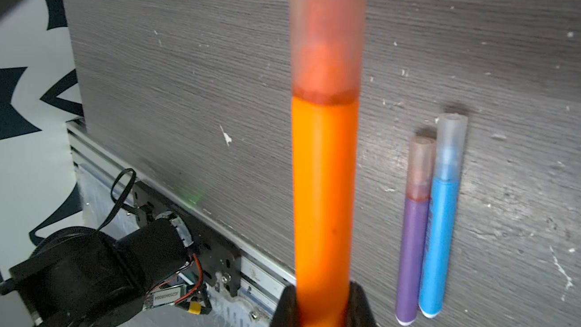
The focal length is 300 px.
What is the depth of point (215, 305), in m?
0.381
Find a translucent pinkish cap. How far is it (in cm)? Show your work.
Pixel: (422, 145)
Endpoints: (419, 201), (422, 137)
Apparent span = sqrt((422 - 419)^2 + (201 - 137)^2) = 64 px
Physical span: about 3.8 cm
Depth = focal length * physical span / apparent span = 300 * 3.8 / 64 = 17.8 cm
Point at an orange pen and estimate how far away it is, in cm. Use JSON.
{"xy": [324, 29], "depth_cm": 5.6}
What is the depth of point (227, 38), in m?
0.264
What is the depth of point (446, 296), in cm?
21.1
